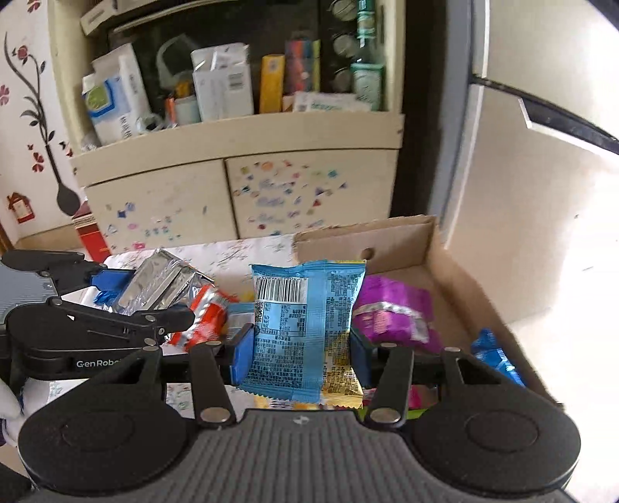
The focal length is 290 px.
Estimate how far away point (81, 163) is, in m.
0.35
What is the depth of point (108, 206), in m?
0.41
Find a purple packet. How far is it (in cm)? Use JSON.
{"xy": [390, 310], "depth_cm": 28.5}
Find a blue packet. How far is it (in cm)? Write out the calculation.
Location: (304, 304)
Edge pixels: (295, 400), (309, 262)
Size in the image = sqrt((309 - 295)**2 + (400 - 262)**2) = 139 px
Real size ~ 7.0 cm
Distance from the camera = focal length * real size / size in the image = 290 * 7.0 / 139 = 14.6 cm
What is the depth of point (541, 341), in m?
0.58
